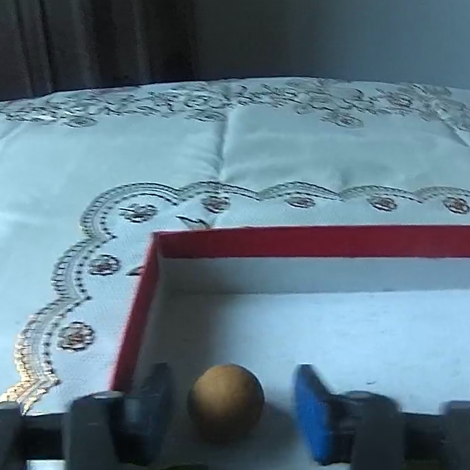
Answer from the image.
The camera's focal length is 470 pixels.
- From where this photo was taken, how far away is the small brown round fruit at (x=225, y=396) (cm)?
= 15
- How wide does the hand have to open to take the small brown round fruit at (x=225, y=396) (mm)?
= 27
